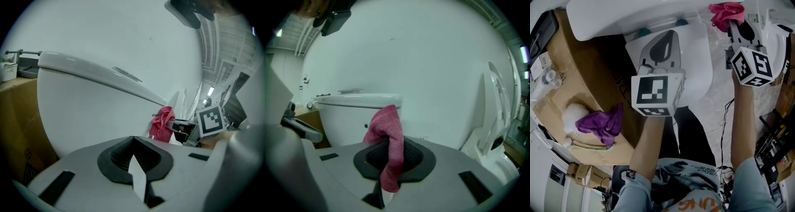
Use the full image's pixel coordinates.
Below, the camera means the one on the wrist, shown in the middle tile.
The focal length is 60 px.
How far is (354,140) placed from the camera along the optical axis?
0.141m

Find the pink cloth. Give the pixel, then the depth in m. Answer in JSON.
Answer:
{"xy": [395, 146], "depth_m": 0.079}

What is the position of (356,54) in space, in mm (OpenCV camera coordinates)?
(-280, -346, 313)

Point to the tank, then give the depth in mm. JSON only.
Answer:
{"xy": [348, 114], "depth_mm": 127}

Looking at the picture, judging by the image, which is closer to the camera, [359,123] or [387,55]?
[359,123]

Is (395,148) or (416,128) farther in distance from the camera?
(416,128)

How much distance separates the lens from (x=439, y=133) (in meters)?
0.316

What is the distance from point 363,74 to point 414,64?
293mm

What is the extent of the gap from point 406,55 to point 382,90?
0.739 feet

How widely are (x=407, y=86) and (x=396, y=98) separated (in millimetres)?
206

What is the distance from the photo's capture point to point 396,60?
0.933ft

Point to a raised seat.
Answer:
(495, 111)

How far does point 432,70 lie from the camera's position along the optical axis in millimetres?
266

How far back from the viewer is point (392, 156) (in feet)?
0.258

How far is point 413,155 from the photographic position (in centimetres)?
6.4

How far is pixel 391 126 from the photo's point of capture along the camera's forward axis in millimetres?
89

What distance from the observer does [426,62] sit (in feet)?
0.866

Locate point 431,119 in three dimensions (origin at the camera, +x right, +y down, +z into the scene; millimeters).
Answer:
(186, 79, 309)

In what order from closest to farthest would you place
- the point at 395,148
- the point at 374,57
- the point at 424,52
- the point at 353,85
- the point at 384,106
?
1. the point at 395,148
2. the point at 384,106
3. the point at 424,52
4. the point at 374,57
5. the point at 353,85

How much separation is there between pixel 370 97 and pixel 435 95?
0.296 meters
